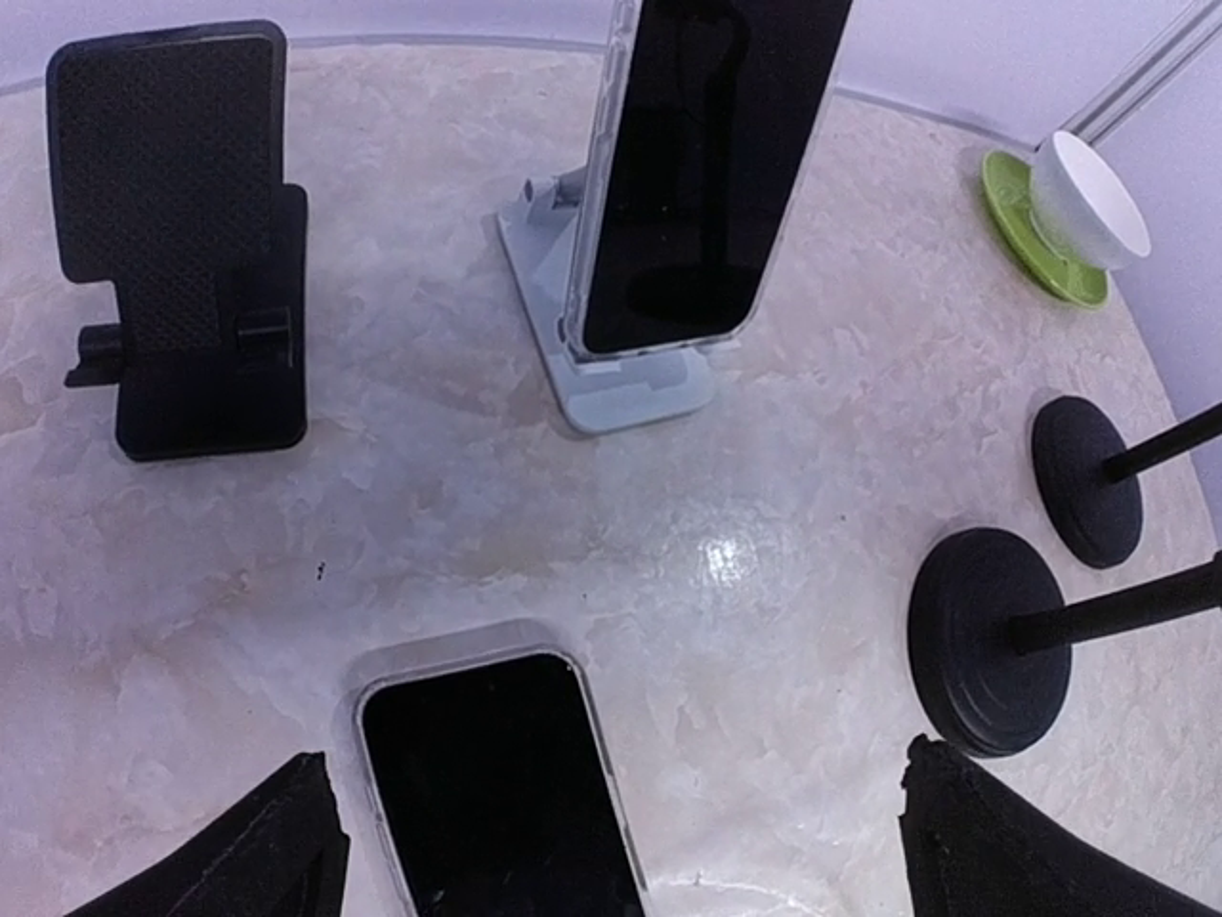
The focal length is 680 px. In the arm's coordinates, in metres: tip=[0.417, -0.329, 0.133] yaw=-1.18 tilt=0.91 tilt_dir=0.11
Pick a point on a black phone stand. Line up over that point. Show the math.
Black phone stand: pixel (182, 249)
Where the gripper would land: (494, 762)
Error right in the image ~ -0.105 m
Error up in the image ~ 0.122 m
Image right, in the arm's axes = (cos(yaw), sin(yaw)) = (cos(-1.18), sin(-1.18)) = (0.381, -0.925)
Image up, in the arm's axes = (-sin(yaw), cos(yaw)) = (0.925, 0.381)
Move = error right * image right + error up * image up = -0.105 * (0.381, -0.925) + 0.122 * (0.925, 0.381) = (0.073, 0.144) m
Target = tip + move = (0.417, -0.329) + (0.073, 0.144) = (0.490, -0.185) m
Length of the move = sqrt(0.073**2 + 0.144**2) = 0.161 m
Lined up already (within 0.02 m)? 0.161 >= 0.02, so no
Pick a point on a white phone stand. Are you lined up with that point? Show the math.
White phone stand: pixel (619, 392)
Where the gripper would land: (494, 762)
Error right in the image ~ 0.043 m
Error up in the image ~ 0.134 m
Image right, in the arm's axes = (cos(yaw), sin(yaw)) = (cos(-1.18), sin(-1.18)) = (0.381, -0.925)
Image up, in the arm's axes = (-sin(yaw), cos(yaw)) = (0.925, 0.381)
Move = error right * image right + error up * image up = 0.043 * (0.381, -0.925) + 0.134 * (0.925, 0.381) = (0.140, 0.011) m
Target = tip + move = (0.417, -0.329) + (0.140, 0.011) = (0.557, -0.318) m
Length of the move = sqrt(0.140**2 + 0.011**2) = 0.140 m
Lined up (within 0.02 m)? 0.140 >= 0.02, so no
